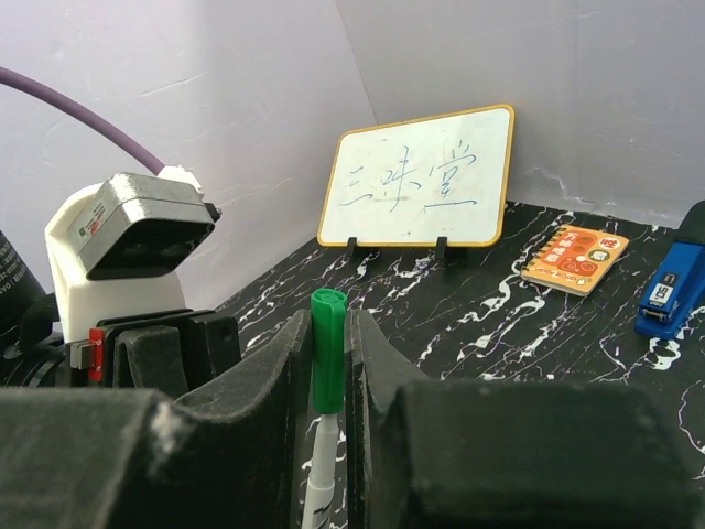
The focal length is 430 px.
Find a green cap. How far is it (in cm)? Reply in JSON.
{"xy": [328, 303], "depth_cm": 14.1}
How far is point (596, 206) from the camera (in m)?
0.576
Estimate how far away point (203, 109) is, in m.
0.662
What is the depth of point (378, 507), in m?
0.062
